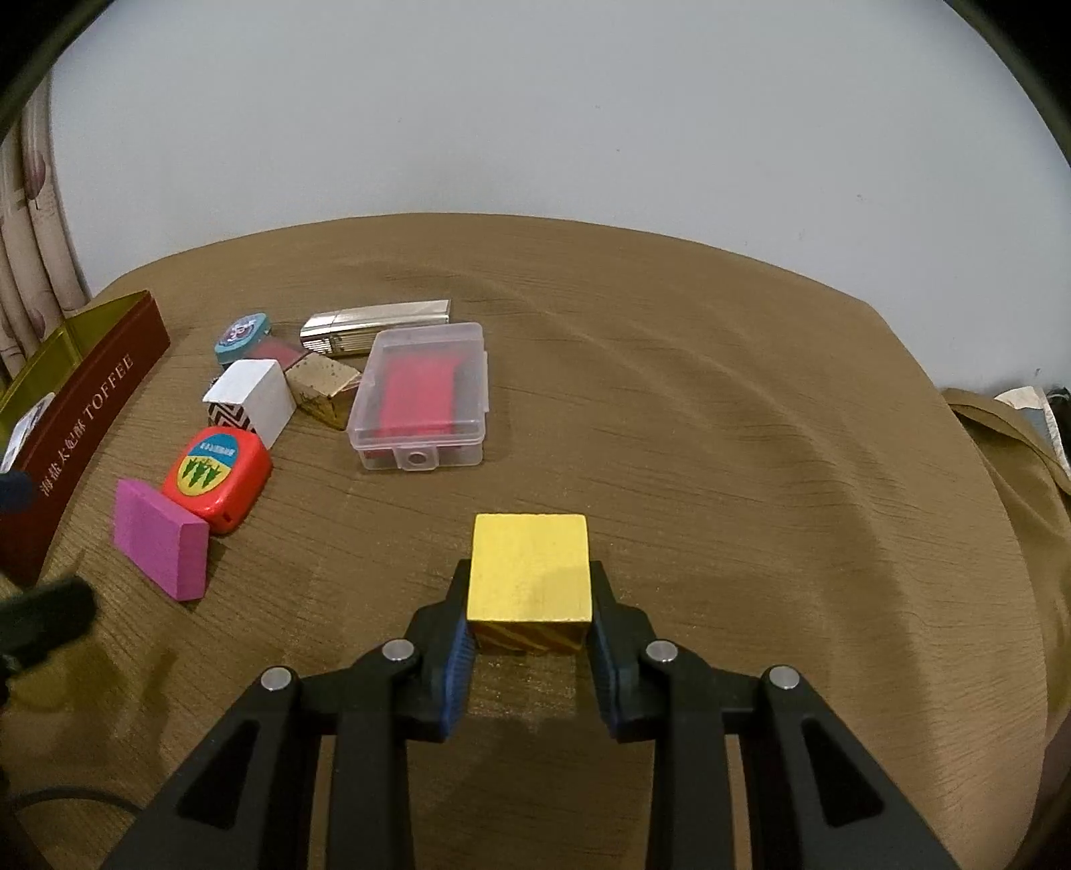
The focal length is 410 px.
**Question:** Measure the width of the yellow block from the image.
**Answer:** 2.8 cm

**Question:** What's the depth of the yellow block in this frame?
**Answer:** 9.4 cm

